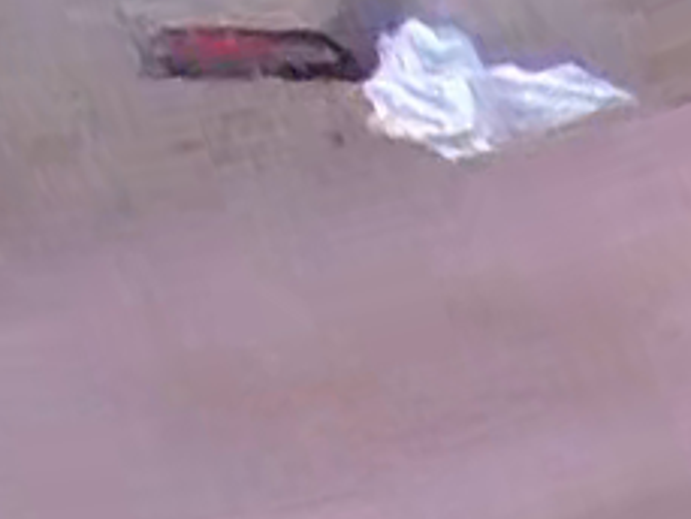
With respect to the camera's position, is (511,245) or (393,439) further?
(511,245)

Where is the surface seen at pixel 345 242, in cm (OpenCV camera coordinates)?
(0.0, -0.6, 75.1)

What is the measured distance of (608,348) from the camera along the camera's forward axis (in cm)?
70.8

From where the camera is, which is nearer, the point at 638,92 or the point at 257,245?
the point at 257,245

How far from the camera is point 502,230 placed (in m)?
0.760

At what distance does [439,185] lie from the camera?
2.676 feet

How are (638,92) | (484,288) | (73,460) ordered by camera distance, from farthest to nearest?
1. (638,92)
2. (484,288)
3. (73,460)

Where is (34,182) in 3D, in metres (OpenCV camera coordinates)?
(-0.160, -0.040, 1.036)

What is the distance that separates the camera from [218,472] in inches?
25.91

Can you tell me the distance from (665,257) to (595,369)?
0.219 feet

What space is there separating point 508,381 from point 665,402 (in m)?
0.058

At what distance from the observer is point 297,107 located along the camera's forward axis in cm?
97.5

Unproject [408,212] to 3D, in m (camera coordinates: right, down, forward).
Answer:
(0.026, -0.019, 0.783)

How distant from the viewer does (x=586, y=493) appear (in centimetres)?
67.4

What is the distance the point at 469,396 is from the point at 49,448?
0.146m

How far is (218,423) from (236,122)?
1.135ft

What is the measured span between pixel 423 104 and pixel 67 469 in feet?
1.105

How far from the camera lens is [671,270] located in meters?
0.736

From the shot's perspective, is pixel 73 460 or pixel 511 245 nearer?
pixel 73 460

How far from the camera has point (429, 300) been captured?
722 mm

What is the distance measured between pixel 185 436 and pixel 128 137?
0.433 metres

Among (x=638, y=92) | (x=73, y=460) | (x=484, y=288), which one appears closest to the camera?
(x=73, y=460)

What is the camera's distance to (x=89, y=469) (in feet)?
2.137
